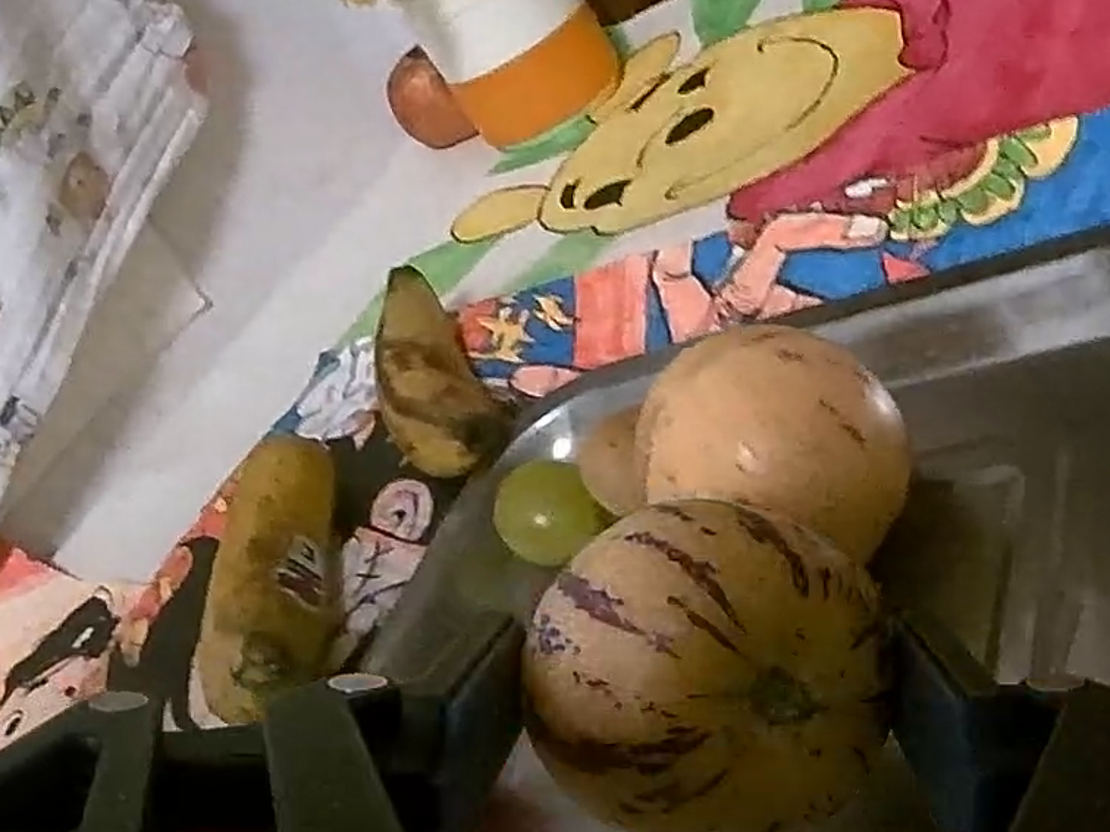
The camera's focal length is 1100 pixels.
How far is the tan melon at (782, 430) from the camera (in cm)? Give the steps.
Real span ≈ 4.9 cm
Endpoints: (650, 393), (911, 468)
Span in pixels = √((911 - 650)² + (468 - 393)²) = 272 px
Distance from the camera = focal length × real span / span in pixels = 1100 × 4.9 / 272 = 19.8 cm
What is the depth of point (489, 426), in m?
0.297
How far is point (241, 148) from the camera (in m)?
0.537
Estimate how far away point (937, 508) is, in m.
0.207
